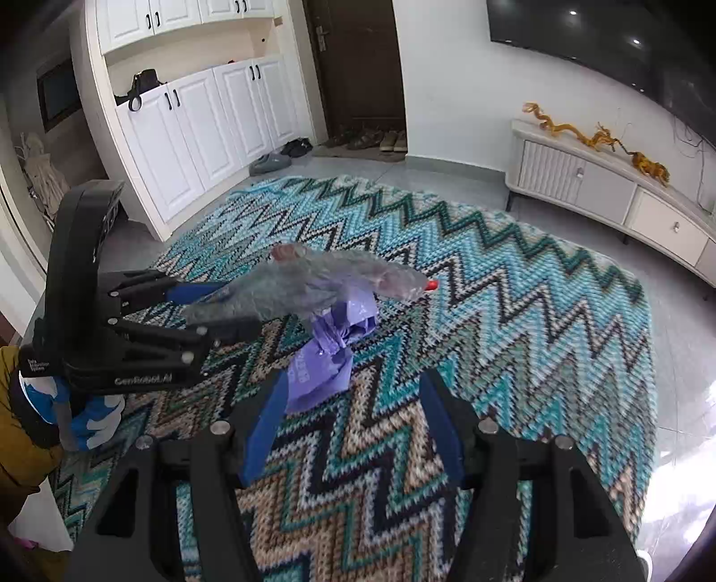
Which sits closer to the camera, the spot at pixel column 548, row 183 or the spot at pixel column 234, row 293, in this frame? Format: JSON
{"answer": "spot at pixel column 234, row 293"}
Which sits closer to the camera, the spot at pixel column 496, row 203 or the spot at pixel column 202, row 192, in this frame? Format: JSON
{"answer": "spot at pixel column 496, row 203"}
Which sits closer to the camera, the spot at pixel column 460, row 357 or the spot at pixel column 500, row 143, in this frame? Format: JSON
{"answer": "spot at pixel column 460, row 357"}
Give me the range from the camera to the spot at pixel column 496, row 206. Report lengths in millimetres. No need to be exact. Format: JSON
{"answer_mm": 1118}
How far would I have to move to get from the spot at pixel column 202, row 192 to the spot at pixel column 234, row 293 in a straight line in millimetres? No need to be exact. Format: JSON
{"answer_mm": 1785}
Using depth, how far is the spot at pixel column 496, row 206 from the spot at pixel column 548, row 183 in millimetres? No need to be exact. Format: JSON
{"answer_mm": 296}
